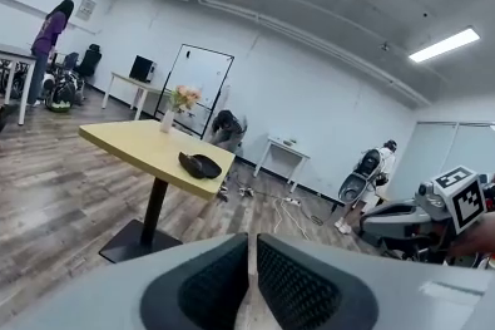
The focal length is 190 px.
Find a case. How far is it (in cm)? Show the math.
Pixel: (197, 166)
Edges: (181, 164), (221, 169)
Size in the image = √((221 - 181)² + (169 - 164)²) = 40 px
True size ≈ 16.0 cm
Depth = focal length · true size / size in the image = 190 · 16.0 / 40 = 76.0 cm
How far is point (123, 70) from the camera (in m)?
4.163
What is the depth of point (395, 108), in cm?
363.9
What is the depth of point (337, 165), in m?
3.855
